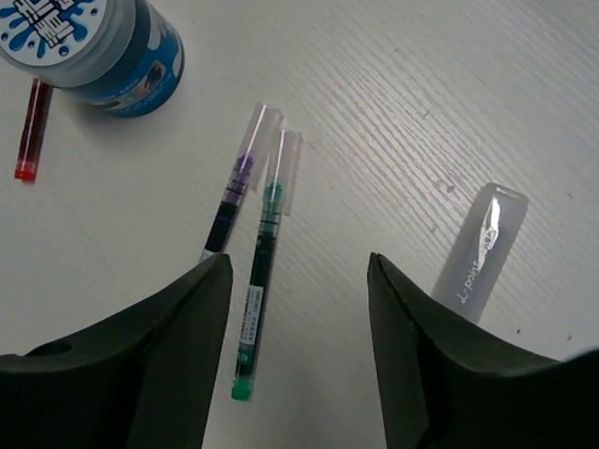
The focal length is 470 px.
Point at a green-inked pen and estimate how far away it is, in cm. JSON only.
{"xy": [285, 152], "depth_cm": 24.9}
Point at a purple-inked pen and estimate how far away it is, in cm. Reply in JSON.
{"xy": [266, 118], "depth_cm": 25.3}
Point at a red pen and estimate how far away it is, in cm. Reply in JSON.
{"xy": [33, 134], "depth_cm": 27.5}
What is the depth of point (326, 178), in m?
0.251
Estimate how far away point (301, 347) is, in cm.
24.4
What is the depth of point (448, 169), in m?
0.242
